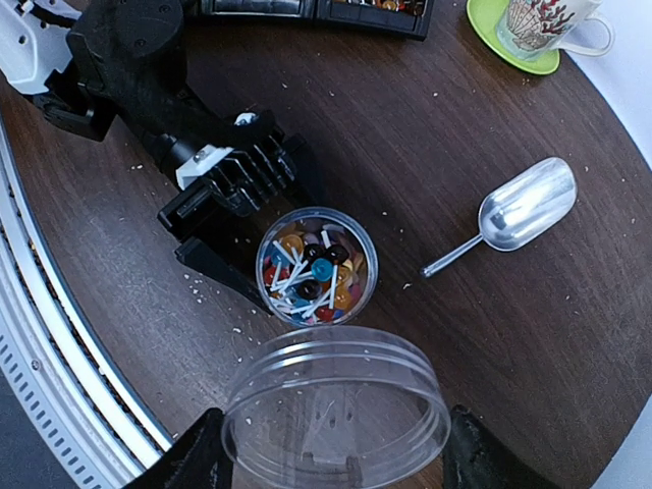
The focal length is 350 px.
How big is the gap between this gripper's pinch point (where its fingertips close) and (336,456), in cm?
1.7

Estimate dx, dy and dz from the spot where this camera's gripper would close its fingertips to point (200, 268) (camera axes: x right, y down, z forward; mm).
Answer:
(-83, -38, 114)

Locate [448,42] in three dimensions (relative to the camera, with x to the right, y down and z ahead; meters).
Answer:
(0.144, -0.245, 0.358)

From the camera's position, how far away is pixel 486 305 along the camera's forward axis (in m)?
0.30

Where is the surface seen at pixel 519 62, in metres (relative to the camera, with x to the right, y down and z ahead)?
(0.241, -0.230, 0.357)

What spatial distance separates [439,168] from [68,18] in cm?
33.9

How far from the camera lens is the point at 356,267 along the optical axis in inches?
8.38

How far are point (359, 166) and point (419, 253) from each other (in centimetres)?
9.6

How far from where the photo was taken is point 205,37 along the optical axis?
32.0cm

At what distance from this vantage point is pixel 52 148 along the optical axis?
0.28 metres

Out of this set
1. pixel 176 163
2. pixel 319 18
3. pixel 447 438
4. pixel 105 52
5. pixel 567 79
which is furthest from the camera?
pixel 567 79

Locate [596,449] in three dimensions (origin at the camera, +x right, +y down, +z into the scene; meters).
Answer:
(0.334, 0.261, 0.289)

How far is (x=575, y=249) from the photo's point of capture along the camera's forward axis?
0.33 metres

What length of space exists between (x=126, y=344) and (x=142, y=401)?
0.173ft

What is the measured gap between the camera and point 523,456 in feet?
0.92

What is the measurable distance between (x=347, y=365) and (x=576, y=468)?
1.407 ft

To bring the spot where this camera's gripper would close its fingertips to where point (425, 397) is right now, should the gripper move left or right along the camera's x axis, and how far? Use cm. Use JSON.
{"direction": "right", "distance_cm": 2.4}

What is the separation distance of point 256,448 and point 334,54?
0.36 m

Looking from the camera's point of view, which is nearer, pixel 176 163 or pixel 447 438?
pixel 447 438

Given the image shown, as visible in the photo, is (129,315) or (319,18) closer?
(129,315)

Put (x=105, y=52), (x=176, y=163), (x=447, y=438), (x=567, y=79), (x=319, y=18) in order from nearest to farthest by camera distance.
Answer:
(x=447, y=438) < (x=105, y=52) < (x=176, y=163) < (x=319, y=18) < (x=567, y=79)

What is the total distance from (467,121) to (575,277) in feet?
0.70

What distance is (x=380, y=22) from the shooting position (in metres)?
0.31

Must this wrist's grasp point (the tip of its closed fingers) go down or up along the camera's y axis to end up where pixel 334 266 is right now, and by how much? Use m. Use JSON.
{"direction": "up", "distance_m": 0.040}

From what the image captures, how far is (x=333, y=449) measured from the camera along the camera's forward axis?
0.10 metres

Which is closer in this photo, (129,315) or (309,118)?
(129,315)

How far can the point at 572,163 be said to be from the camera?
351 millimetres
